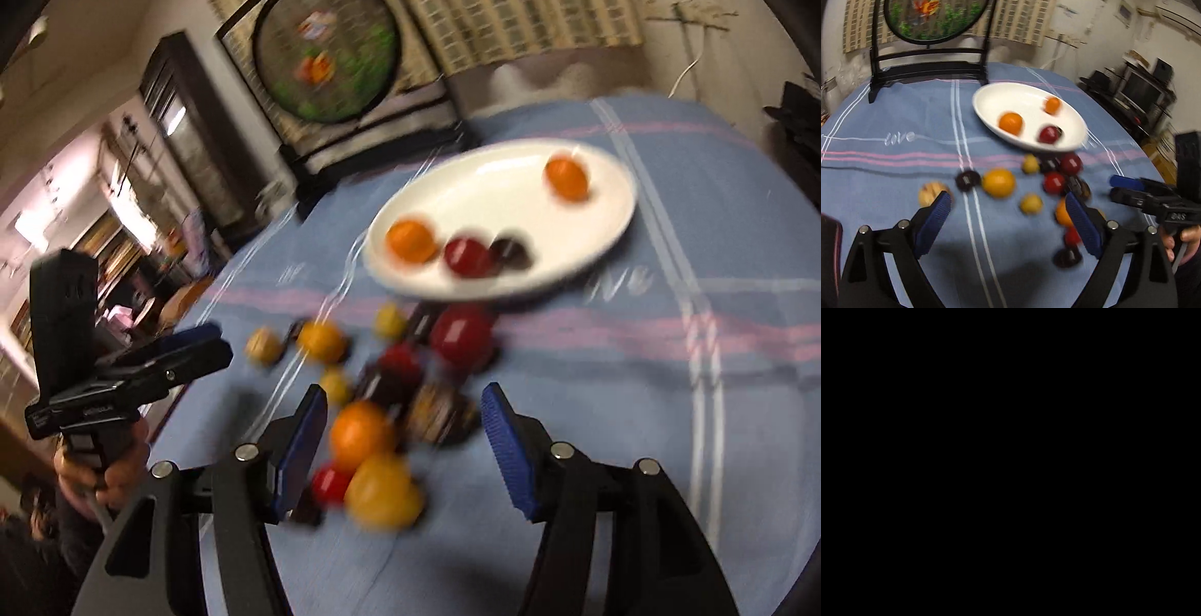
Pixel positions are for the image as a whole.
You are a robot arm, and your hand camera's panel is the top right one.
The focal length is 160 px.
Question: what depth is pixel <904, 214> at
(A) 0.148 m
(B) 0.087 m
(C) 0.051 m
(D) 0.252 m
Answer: A

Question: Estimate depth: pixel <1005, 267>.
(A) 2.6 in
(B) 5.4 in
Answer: B

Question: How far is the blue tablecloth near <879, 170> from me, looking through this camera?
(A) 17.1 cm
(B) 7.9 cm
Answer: A

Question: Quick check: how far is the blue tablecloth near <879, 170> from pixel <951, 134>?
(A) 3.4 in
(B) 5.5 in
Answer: B

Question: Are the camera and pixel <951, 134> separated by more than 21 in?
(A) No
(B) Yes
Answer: A

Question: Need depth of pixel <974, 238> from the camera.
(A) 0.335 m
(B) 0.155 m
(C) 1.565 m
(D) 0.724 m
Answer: B

